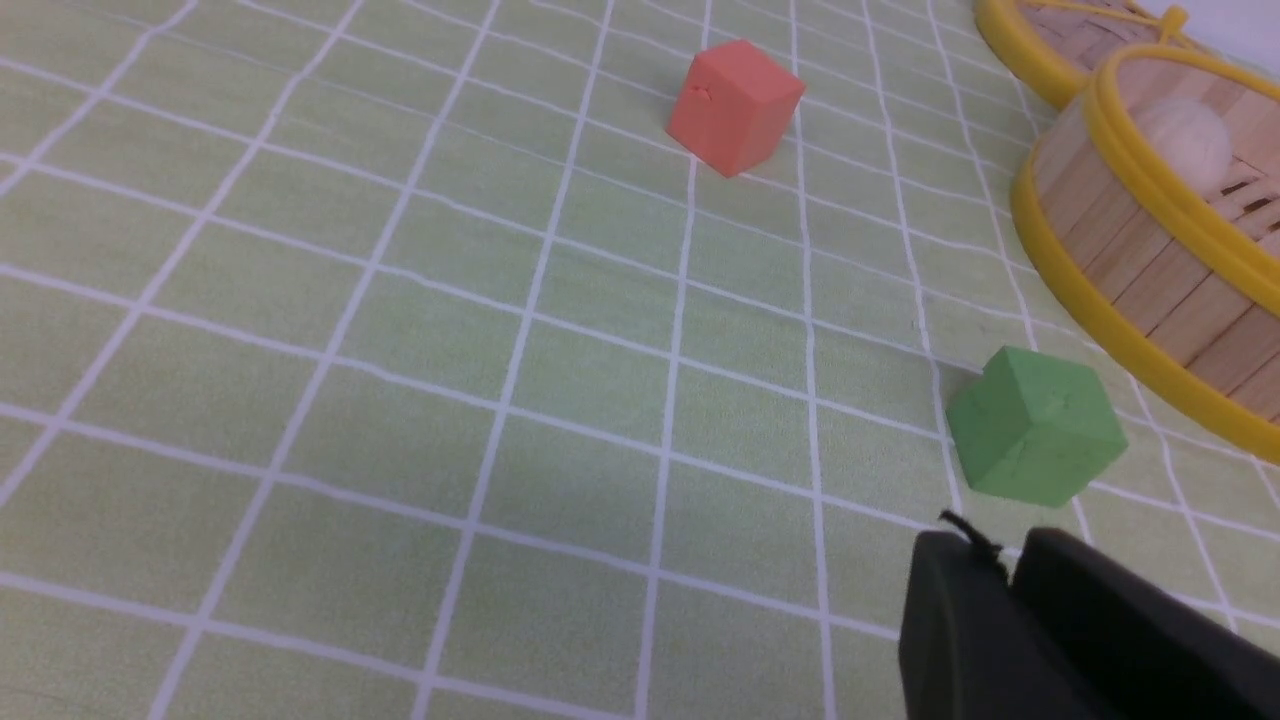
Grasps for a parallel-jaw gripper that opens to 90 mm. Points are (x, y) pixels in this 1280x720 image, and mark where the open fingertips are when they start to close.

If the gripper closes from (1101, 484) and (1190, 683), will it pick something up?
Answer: No

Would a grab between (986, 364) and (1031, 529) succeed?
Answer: Yes

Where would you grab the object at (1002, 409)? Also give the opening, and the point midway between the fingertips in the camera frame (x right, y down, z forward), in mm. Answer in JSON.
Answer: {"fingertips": [[923, 377], [1111, 511]], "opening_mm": 72, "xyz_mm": [123, 24, 301]}

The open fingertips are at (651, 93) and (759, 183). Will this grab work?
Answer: Yes

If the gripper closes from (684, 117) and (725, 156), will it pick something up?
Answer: No

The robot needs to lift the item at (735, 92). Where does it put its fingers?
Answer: [[675, 89], [778, 168]]

